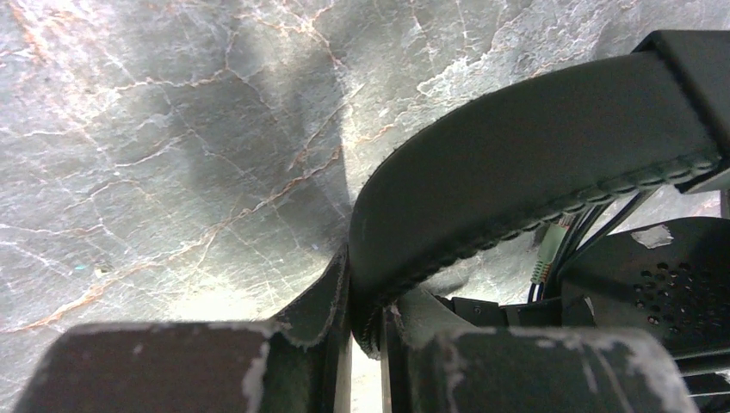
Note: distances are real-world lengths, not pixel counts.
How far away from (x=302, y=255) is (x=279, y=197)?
2.8 cm

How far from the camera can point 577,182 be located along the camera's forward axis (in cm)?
6.4

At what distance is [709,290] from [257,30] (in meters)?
0.199

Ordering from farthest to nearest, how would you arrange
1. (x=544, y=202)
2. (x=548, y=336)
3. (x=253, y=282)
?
(x=253, y=282)
(x=544, y=202)
(x=548, y=336)

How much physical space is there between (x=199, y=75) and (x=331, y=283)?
6.6 centimetres

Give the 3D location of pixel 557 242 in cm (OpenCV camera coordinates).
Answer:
(9.3, 1.7, 18.5)

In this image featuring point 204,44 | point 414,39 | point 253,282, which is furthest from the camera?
point 253,282

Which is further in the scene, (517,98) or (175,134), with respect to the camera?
(175,134)

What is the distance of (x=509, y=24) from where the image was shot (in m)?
0.127

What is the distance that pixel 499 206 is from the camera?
0.068m

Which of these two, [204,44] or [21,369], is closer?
[204,44]

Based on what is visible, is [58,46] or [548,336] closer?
[548,336]

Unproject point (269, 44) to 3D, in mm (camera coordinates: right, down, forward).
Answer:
(-28, -44, 101)

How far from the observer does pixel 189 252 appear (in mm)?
124

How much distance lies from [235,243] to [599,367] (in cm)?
11.7

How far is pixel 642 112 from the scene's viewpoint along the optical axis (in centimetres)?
6.6

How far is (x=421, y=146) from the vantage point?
0.082 metres

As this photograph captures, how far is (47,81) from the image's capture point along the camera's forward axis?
86mm

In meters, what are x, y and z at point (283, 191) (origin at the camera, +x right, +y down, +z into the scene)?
(-0.029, -0.005, 0.126)

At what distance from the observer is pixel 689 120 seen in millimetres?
63

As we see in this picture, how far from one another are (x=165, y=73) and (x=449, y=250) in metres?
0.083

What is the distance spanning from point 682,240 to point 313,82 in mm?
162

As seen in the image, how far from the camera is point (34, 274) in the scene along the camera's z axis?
108 mm
